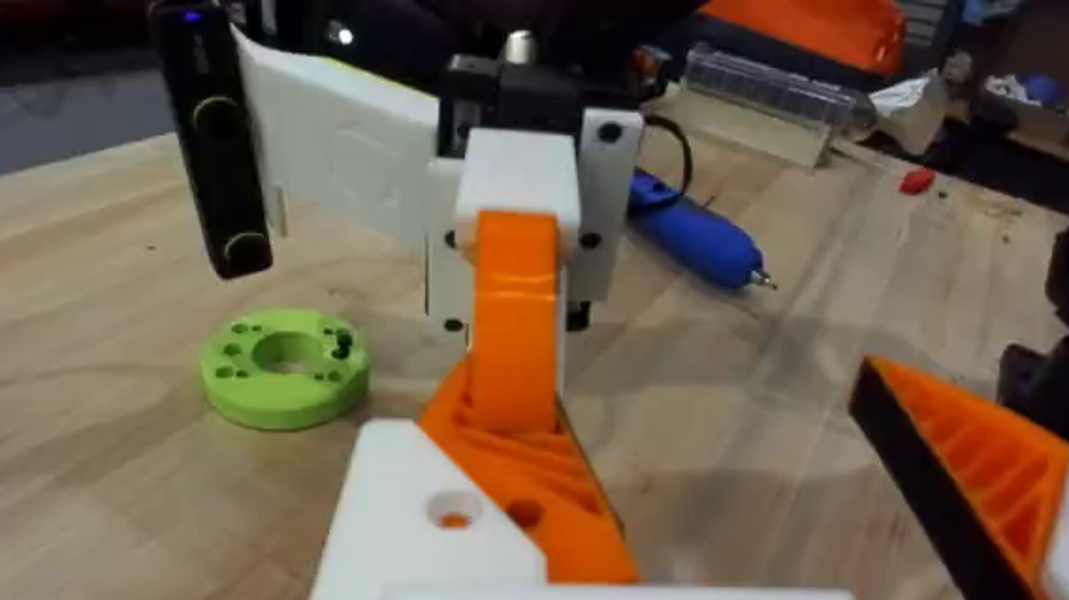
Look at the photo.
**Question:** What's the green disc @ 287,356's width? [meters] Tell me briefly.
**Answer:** Approximately 0.085 m.

